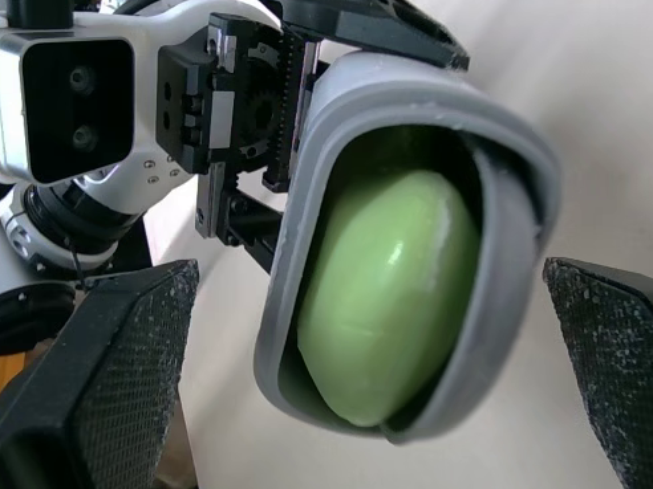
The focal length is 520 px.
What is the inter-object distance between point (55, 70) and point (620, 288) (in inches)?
5.80

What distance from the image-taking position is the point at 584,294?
84mm

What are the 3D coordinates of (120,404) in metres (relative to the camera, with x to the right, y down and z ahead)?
(-0.026, 0.020, 0.065)

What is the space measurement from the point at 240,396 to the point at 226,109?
0.149 metres

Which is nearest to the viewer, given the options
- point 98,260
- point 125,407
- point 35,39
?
point 125,407

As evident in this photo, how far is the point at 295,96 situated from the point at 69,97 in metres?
0.067

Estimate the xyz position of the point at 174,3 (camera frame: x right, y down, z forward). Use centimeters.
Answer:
(-5.6, -8.9, 18.9)

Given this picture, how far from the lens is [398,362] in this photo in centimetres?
7.0

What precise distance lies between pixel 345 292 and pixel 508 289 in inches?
0.94

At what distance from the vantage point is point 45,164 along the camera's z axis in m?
0.149

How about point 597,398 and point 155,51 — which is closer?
point 597,398

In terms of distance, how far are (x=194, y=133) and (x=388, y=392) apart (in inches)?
4.83

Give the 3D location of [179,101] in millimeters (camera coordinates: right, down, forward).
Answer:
(-47, -46, 165)

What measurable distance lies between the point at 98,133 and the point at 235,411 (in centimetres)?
15.1

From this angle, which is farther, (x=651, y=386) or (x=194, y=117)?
(x=194, y=117)

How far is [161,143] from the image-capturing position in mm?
187

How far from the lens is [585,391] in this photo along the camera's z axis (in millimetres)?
87

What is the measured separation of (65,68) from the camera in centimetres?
14.6

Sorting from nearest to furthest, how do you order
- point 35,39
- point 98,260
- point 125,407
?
point 125,407, point 35,39, point 98,260

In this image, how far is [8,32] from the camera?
13.8 centimetres

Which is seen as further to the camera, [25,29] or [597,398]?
[25,29]

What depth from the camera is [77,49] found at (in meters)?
0.148

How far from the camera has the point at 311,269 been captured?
81 mm
